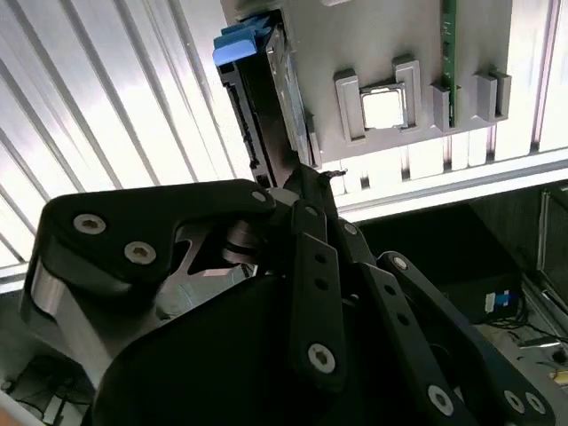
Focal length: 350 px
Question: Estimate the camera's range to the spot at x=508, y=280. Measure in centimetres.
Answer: 103.2 cm.

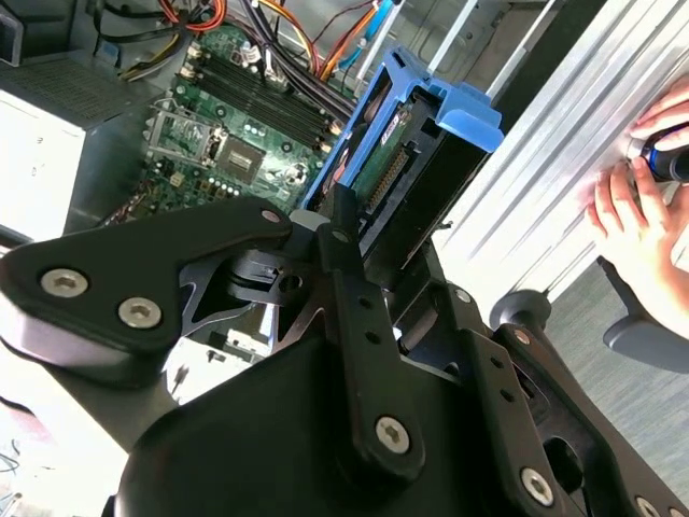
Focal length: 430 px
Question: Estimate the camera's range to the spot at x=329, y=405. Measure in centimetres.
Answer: 7.3 cm.

